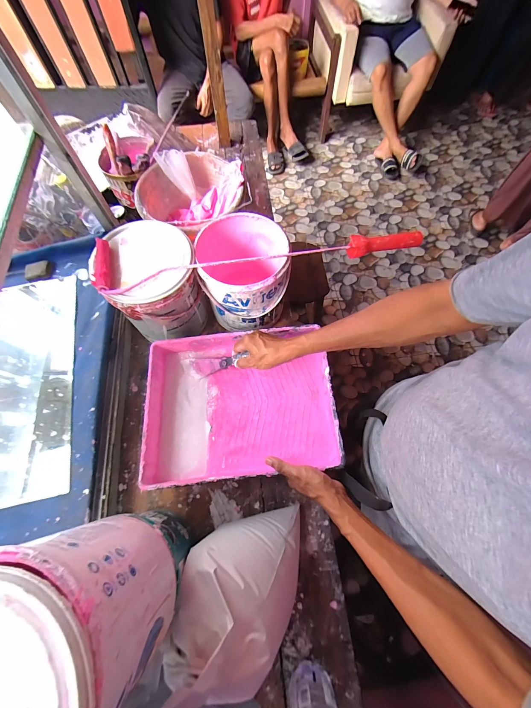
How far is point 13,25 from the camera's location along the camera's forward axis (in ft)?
4.290

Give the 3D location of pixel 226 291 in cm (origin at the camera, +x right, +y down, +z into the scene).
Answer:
(-7.1, -11.4, 49.4)

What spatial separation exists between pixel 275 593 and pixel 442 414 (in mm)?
366

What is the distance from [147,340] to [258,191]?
1.844 feet

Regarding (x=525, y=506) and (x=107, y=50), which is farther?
(x=107, y=50)

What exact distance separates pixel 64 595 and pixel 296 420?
377 mm

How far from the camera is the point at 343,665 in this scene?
0.438 meters

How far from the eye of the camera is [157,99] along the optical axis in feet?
5.204

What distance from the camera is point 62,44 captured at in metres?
1.377

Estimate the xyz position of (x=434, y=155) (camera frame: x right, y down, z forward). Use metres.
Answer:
(1.302, -1.533, 2.098)

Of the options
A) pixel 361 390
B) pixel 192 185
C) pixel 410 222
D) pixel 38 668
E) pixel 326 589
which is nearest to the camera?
pixel 38 668

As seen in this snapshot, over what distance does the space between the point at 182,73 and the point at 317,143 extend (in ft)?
3.261

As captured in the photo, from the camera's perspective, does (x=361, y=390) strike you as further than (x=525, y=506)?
Yes

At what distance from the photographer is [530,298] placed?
0.801 feet

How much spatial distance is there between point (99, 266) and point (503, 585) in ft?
2.035

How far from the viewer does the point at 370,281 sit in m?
1.603

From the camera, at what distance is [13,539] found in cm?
47.9

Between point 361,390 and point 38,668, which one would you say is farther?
point 361,390

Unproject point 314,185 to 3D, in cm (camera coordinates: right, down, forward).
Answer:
(34.7, -119.9, 193.2)

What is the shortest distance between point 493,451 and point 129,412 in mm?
612

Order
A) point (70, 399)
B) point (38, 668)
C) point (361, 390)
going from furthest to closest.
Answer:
point (361, 390)
point (70, 399)
point (38, 668)

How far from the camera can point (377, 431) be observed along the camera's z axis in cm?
45.5

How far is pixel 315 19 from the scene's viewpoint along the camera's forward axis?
176.7 centimetres
